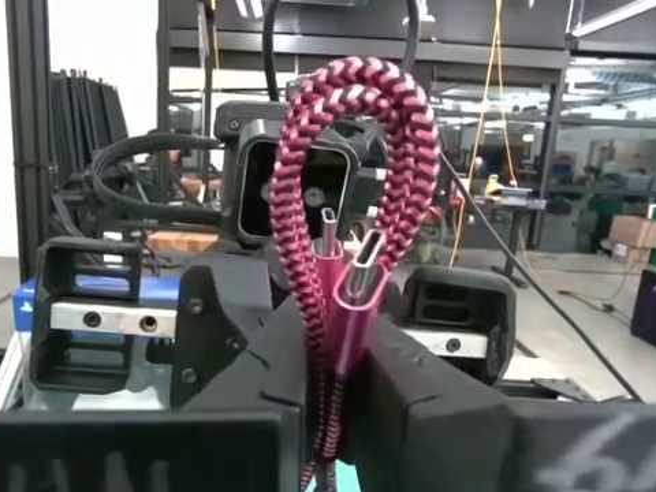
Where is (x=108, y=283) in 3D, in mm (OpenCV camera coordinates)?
(-86, 15, 167)

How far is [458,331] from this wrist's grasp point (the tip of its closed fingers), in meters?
0.088

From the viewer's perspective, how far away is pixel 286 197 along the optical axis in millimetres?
79

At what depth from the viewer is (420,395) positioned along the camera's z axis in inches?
2.48

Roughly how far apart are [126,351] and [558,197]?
5.051 m

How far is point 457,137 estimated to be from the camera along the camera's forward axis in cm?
410.0

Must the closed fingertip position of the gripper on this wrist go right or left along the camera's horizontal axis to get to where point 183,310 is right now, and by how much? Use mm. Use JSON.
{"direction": "left", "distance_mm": 49}

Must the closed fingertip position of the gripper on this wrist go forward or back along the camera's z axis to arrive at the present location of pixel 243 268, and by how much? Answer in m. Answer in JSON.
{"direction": "forward", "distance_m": 0.056}

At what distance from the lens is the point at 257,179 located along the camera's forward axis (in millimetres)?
179

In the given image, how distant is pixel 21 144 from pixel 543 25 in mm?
4430

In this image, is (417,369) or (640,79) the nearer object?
(417,369)

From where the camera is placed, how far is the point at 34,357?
15.3cm

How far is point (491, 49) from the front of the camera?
153.88 inches

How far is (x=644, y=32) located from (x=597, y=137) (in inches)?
35.89

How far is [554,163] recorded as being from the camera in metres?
4.473

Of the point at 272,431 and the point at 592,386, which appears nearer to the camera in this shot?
the point at 272,431

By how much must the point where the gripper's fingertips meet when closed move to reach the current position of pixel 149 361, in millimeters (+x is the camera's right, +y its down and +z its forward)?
(-66, 24, 48)

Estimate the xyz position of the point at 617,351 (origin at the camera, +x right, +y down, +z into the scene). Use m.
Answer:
(1.770, 0.652, 2.901)

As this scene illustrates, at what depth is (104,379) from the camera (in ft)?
0.517

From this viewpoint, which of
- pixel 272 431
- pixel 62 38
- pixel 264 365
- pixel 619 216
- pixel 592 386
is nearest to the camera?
pixel 272 431

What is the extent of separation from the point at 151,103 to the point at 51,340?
151.73 inches

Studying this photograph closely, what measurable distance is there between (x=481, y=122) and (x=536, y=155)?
2.200 feet

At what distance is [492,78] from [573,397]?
3944 millimetres

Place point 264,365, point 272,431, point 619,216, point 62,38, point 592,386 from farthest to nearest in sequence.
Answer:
point 619,216, point 62,38, point 592,386, point 264,365, point 272,431

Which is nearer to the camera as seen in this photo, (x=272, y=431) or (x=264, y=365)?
(x=272, y=431)

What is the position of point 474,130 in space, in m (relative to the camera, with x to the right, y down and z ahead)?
(1.297, -1.032, 4.106)

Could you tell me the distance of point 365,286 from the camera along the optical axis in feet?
0.264
